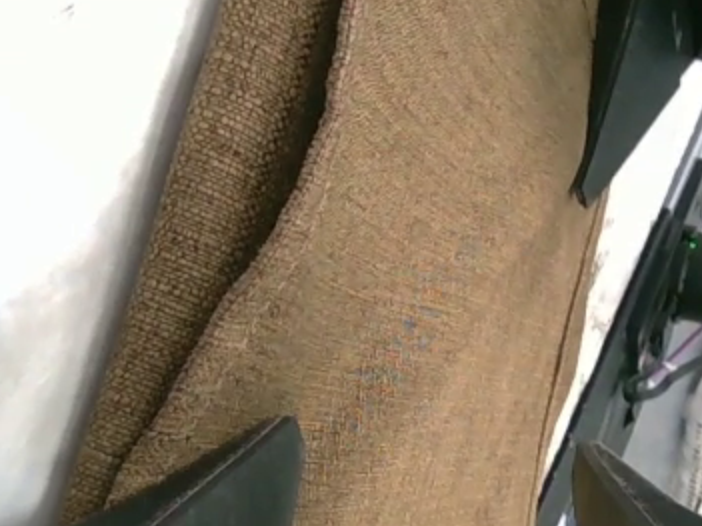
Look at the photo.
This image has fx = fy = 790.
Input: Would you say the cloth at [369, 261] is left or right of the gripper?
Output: Left.
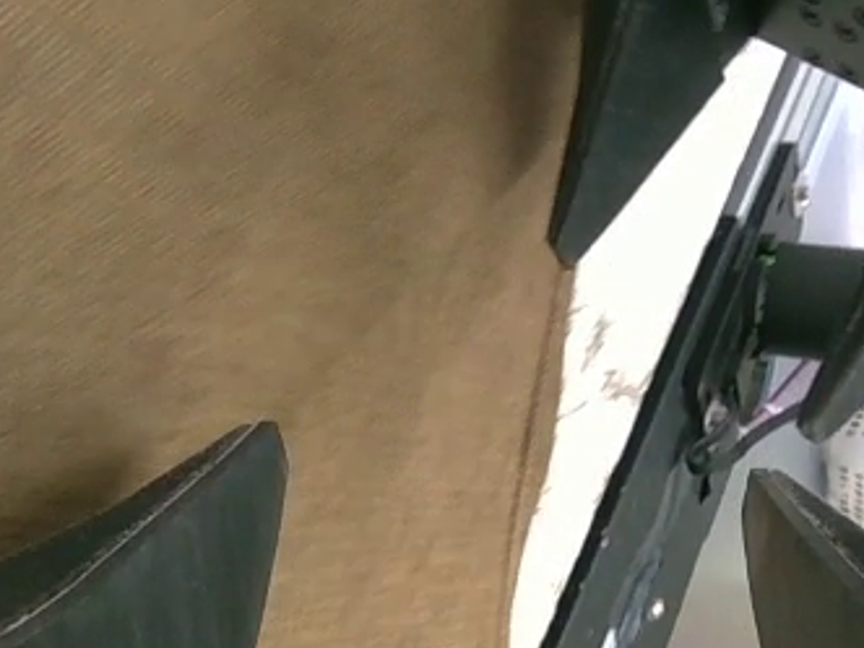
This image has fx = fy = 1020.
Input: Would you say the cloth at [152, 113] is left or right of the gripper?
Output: Left.
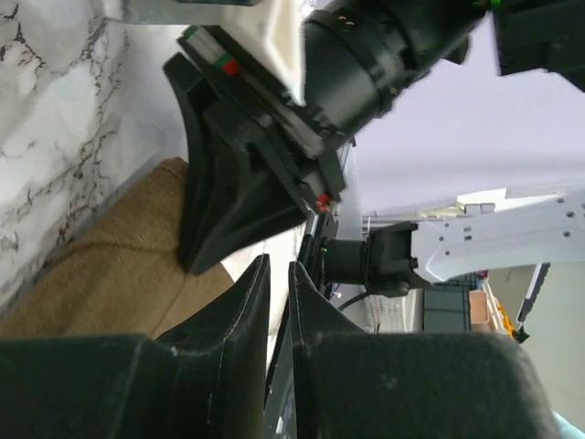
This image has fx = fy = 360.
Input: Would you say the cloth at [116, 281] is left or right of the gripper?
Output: Left.
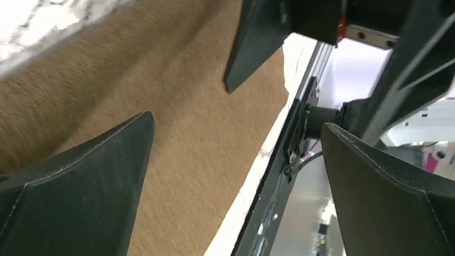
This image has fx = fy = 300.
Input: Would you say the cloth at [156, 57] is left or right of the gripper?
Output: Left.
